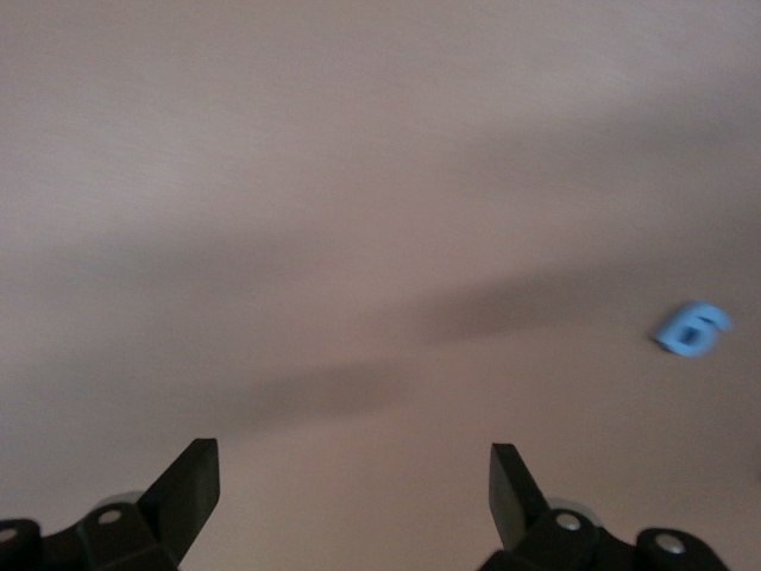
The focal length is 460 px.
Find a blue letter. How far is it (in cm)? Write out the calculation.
Position in the image: (693, 330)
Endpoints: (670, 353), (713, 304)
Span in pixels = √((713 - 670)² + (353 - 304)²) = 65 px
Actual span ≈ 3.5 cm
Distance = focal length · actual span / span in pixels = 460 · 3.5 / 65 = 24.8 cm
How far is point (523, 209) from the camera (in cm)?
25.0
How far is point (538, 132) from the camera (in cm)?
23.8
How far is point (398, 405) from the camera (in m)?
0.285
